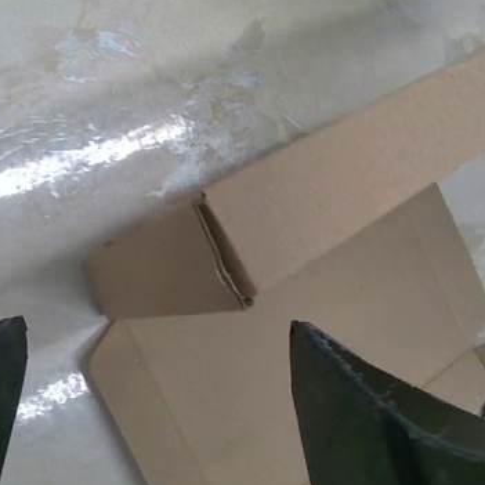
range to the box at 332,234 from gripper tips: 2.1 inches
